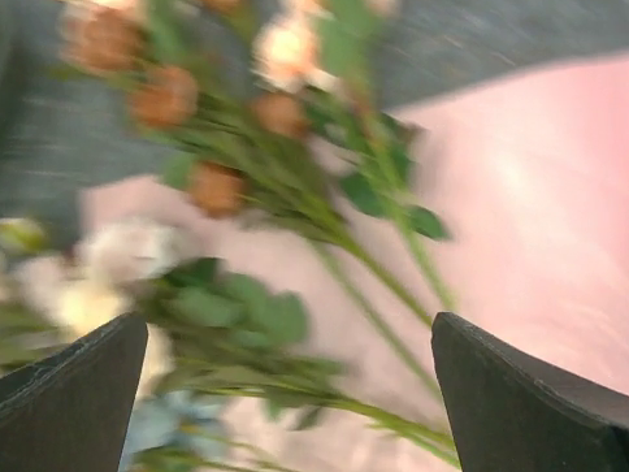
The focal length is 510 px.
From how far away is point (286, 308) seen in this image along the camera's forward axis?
356 mm

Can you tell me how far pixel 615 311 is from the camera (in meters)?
0.35

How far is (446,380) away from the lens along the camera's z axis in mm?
136

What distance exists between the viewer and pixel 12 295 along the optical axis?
0.989ft

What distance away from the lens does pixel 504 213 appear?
36.9 cm

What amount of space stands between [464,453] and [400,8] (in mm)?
377

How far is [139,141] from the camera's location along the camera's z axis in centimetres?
40.7

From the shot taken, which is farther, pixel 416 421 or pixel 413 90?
pixel 413 90

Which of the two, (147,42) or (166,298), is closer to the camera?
(166,298)

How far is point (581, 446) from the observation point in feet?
0.24

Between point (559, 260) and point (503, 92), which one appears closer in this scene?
point (559, 260)

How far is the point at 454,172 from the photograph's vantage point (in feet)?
1.25

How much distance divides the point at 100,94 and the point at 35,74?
6.6cm

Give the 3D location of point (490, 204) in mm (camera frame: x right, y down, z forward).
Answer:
(127, -22, 372)

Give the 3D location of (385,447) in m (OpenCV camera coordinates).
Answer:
(0.047, 0.142, 0.336)

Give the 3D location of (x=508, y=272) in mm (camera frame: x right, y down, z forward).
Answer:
(136, 26, 359)

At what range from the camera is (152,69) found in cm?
35.2

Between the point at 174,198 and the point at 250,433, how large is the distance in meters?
0.18

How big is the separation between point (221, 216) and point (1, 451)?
28.9 cm

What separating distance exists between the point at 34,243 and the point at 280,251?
17.5 cm

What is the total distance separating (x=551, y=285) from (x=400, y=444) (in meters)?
0.15

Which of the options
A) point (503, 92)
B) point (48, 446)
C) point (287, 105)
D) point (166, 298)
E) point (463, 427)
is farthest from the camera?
point (503, 92)

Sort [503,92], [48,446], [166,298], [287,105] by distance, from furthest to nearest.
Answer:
[503,92]
[287,105]
[166,298]
[48,446]
